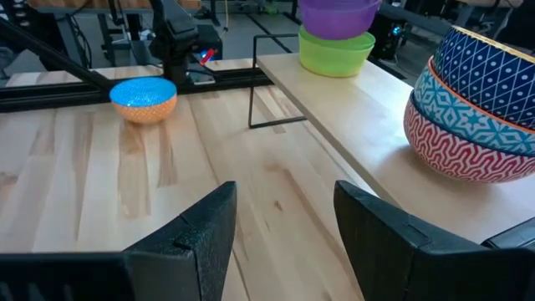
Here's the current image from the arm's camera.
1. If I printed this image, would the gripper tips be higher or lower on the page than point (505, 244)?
Higher.
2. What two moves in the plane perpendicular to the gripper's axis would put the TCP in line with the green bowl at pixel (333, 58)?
0.085 m right; 0.041 m up.
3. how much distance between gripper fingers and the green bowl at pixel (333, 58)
0.329 m.
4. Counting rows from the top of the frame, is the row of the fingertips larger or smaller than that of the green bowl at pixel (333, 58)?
Larger.
